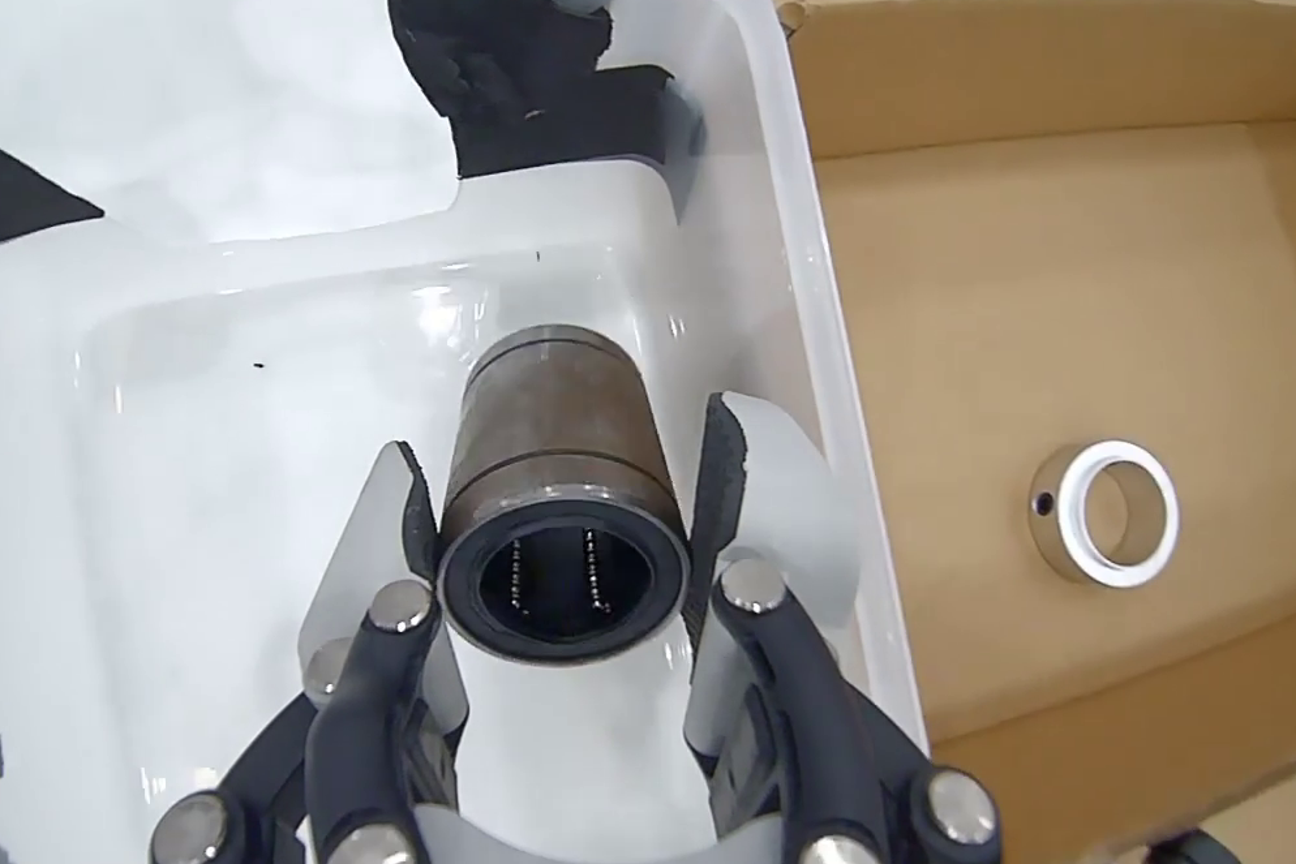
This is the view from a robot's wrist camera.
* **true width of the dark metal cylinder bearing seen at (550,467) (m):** 0.042
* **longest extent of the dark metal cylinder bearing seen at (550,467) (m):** 0.073
